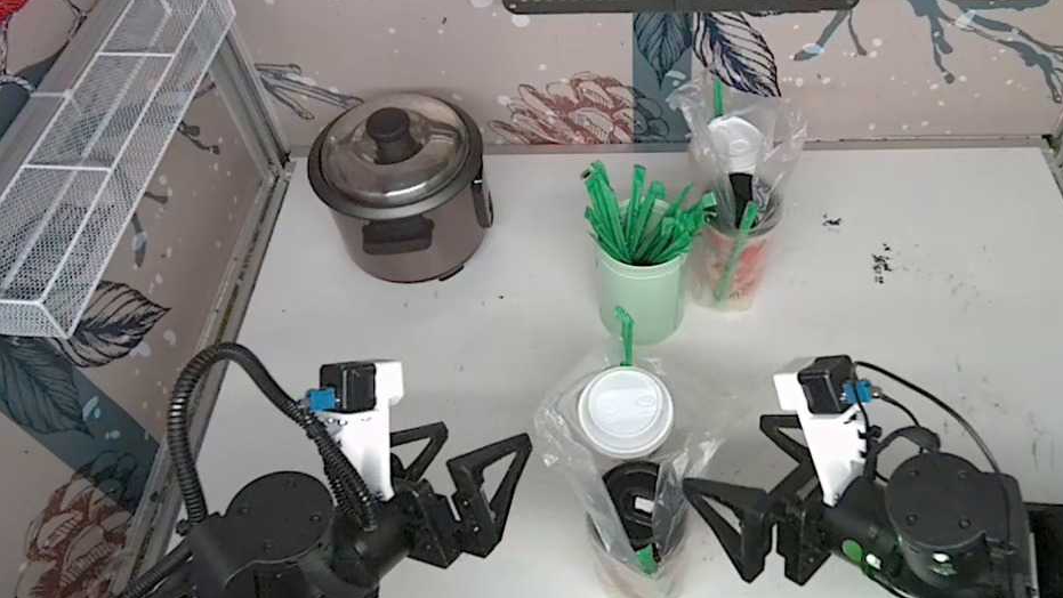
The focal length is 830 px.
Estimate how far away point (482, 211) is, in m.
1.060
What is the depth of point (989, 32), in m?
1.138
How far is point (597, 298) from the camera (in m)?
1.047
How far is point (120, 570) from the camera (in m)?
0.903
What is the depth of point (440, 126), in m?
1.031
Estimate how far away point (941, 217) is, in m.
1.156
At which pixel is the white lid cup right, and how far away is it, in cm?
(740, 139), 99.6 cm
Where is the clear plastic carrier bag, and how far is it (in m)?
(745, 143), 0.992 m
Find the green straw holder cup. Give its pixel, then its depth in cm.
(652, 296), 92.4 cm
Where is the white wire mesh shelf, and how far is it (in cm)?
(156, 31), 93.1 cm
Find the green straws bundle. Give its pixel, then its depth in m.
(646, 226), 0.980 m
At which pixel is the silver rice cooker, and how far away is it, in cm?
(404, 186), 94.4 cm
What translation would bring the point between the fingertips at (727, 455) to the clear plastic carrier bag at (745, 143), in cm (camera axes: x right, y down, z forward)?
6.3, -27.3, 35.1
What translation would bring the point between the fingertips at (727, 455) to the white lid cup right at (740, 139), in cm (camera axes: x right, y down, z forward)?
5.8, -27.8, 35.5
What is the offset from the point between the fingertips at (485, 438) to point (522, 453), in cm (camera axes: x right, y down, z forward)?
3.4, 0.0, -4.0
